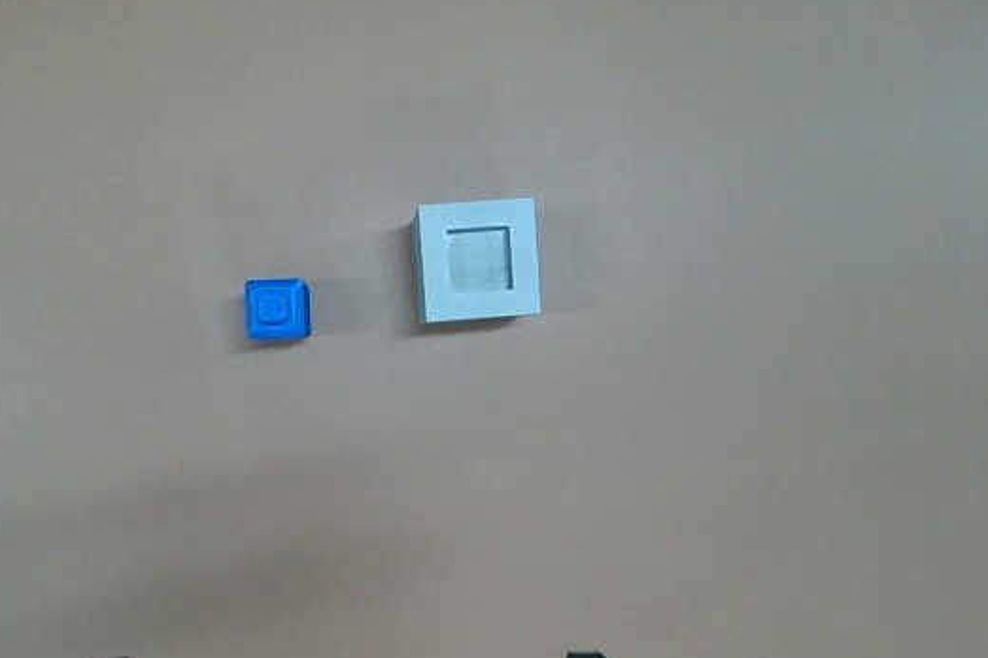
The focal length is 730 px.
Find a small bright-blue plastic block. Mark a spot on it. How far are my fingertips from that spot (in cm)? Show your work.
Where the fingertips would meet: at (357, 650), depth: about 15.5 cm
Small bright-blue plastic block: at (274, 303), depth: about 56.7 cm
Forward = object depth - fingertip depth = 56.7 - 15.5 = 41.2 cm
Right of the fingertips: about -9.0 cm
Down from the fingertips: about -12.9 cm
Straight-line distance = sqrt(forward^2 + right^2 + down^2) = sqrt(41.2^2 + (-9.0)^2 + (-12.9)^2) = 44.1 cm
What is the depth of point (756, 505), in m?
0.678
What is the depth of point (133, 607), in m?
0.656
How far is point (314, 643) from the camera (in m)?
0.667
